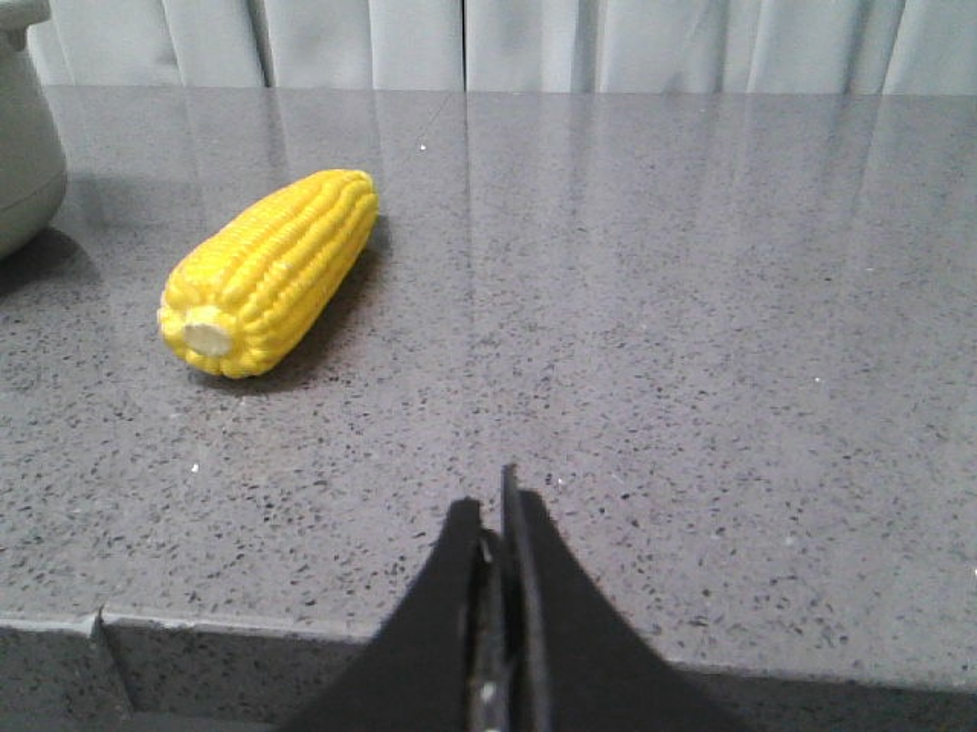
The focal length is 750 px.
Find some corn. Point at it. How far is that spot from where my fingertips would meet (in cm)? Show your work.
Where the fingertips would meet: pixel (503, 554), depth ≈ 11.7 cm
Corn: pixel (241, 298), depth ≈ 25.9 cm
Ahead = object depth − fingertip depth = 25.9 − 11.7 = 14.2 cm
Right of the fingertips ≈ -8.6 cm
Down from the fingertips ≈ -4.9 cm
Total distance = √(ahead² + right² + down²) = √(14.2² + (-8.6)² + (-4.9)²) = 17.3 cm
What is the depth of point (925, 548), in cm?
20.7
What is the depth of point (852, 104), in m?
0.657
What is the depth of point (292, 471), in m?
0.238
